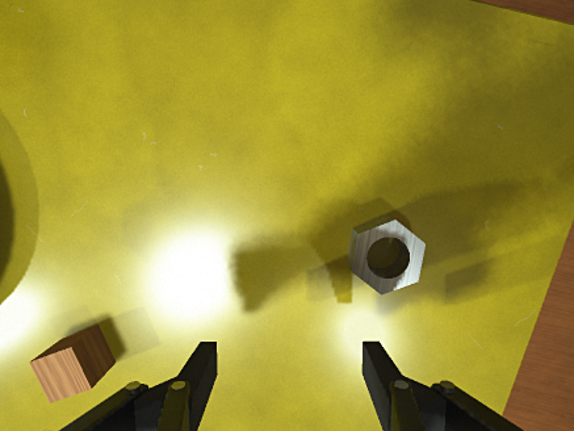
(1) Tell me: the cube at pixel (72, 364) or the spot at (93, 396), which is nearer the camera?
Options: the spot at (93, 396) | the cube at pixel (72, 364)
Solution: the cube at pixel (72, 364)
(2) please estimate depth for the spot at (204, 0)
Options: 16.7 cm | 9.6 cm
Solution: 16.7 cm
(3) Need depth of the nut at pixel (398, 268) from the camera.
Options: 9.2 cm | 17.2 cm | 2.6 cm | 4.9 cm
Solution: 17.2 cm
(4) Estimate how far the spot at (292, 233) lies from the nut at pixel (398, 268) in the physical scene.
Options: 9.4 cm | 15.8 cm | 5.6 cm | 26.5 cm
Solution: 5.6 cm
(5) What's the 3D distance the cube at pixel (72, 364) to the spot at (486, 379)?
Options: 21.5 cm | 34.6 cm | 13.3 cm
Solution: 21.5 cm
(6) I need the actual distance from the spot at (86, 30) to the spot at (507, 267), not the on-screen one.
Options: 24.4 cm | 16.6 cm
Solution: 24.4 cm
